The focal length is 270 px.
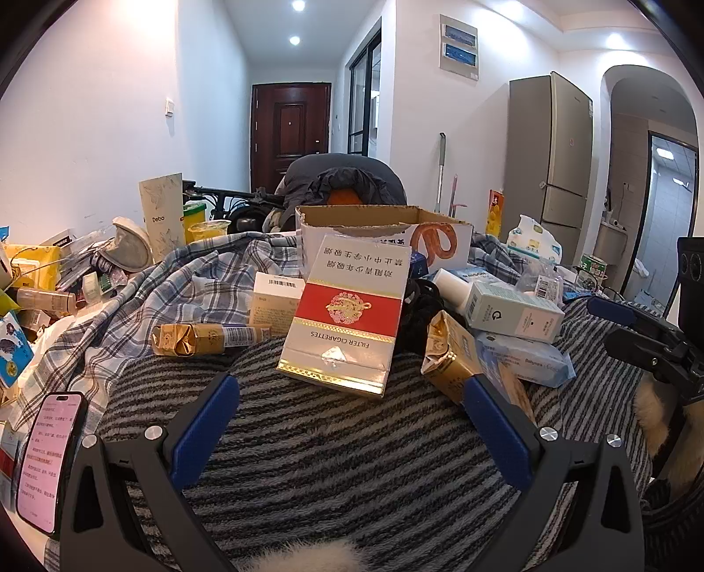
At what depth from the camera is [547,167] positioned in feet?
4.093

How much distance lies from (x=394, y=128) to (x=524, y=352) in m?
1.668

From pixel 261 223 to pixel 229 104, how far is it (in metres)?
1.988

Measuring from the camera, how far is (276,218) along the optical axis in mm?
868

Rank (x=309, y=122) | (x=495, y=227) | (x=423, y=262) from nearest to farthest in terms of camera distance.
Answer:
1. (x=423, y=262)
2. (x=495, y=227)
3. (x=309, y=122)

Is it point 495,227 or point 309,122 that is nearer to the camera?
point 495,227

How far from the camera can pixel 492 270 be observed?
0.438 m

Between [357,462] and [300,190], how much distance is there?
2.740 feet

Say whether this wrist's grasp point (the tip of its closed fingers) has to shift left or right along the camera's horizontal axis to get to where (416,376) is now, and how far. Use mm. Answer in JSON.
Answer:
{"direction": "right", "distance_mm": 40}

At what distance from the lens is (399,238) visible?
11.86 inches

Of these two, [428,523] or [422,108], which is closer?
[428,523]

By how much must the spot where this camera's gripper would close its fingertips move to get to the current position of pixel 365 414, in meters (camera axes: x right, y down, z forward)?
(0.008, 0.027, 0.004)

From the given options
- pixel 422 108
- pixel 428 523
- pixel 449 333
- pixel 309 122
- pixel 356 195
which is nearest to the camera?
pixel 428 523

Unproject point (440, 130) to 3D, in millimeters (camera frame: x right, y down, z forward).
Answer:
(584, -1098, 1460)

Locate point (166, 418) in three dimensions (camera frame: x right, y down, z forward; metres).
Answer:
(-0.104, 0.068, 0.115)

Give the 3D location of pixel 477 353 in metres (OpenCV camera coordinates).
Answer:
(0.075, 0.033, 0.147)

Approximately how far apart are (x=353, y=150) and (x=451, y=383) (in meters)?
3.183

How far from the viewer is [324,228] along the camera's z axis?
27.4 cm

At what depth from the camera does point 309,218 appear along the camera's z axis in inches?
15.47

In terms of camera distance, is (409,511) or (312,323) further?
(312,323)

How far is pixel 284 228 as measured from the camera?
788 mm

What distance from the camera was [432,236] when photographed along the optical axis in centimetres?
31.0

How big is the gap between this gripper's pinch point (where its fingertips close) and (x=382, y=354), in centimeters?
1.7

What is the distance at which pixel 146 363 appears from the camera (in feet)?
0.503

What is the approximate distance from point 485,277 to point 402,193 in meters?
0.709

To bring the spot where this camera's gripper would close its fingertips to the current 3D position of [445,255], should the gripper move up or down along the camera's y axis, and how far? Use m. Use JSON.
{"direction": "up", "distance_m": 0.088}

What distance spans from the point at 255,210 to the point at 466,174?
1416 mm
